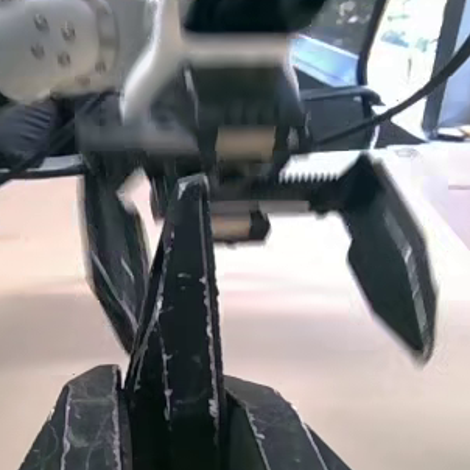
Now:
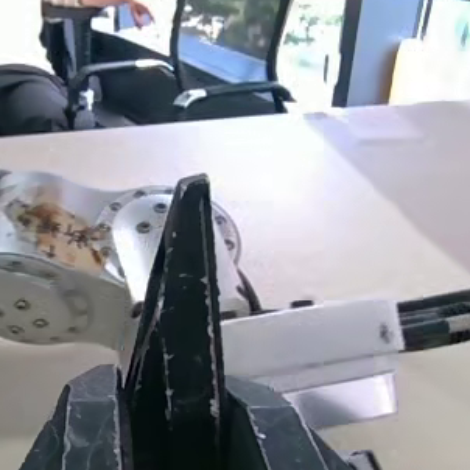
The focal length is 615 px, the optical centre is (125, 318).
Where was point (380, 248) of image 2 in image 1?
[462, 312]
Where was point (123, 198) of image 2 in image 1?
hidden
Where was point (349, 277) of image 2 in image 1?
hidden
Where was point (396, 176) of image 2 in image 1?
out of view
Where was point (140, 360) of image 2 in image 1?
on the gripper
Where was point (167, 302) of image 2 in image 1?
on the gripper
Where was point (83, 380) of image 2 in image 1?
on the gripper
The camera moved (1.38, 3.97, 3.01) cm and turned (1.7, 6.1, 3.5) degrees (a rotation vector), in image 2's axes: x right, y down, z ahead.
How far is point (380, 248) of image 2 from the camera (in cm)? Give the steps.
Same point in image 1: (462, 312)
Lens distortion: small
Without the rotation = (462, 312) rotated by (-1.7, -6.1, -3.5) degrees = (381, 313)
Shift in y = 313 − 248 = 65 px
Pixels from centre = 313 − 318 = -5 px
Depth = (focal length × move down − pixels from centre × move ahead) ÷ shift = (615 × 3.97 − (-5) × 3.01) ÷ 65 = (2441.55 − (-15.05)) ÷ 65 = 2456.6 ÷ 65 = 37.8 cm
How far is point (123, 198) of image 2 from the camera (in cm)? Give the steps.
Same point in image 1: hidden, so can't triangulate
Estimated depth ≈ 23.3 cm
